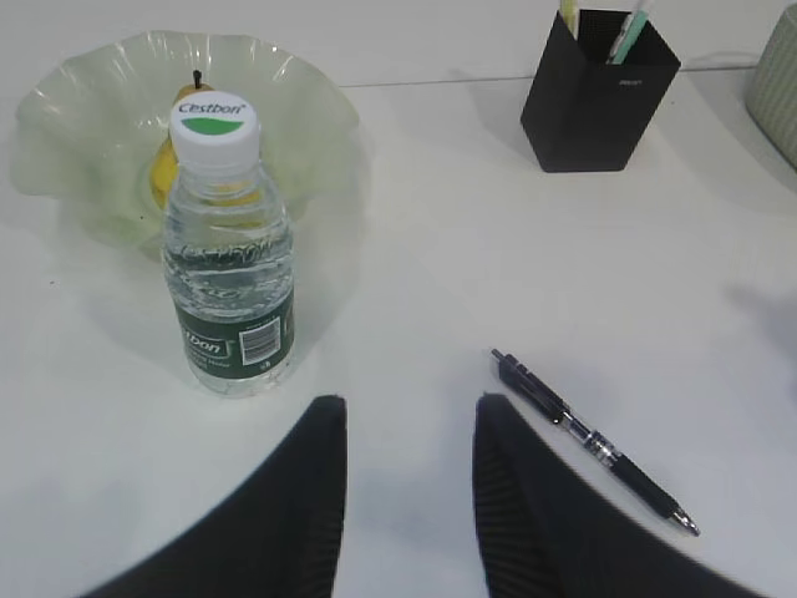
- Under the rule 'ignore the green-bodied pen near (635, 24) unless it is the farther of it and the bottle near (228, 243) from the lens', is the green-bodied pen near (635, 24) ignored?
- no
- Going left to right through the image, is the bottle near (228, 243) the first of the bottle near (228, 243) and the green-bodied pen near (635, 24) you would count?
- yes
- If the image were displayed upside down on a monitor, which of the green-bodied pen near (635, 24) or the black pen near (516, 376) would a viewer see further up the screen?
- the black pen
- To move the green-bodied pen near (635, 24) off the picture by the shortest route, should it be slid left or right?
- right
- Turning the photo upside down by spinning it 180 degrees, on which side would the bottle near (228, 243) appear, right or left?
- right
